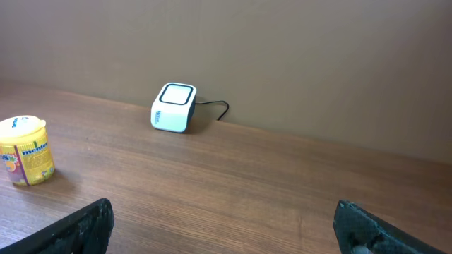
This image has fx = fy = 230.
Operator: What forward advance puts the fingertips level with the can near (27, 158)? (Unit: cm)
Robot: 20.1 centimetres
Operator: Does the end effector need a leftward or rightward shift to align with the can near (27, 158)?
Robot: left
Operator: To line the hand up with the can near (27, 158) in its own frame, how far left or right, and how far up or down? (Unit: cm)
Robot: 28.2 centimetres to the left and 10.5 centimetres down
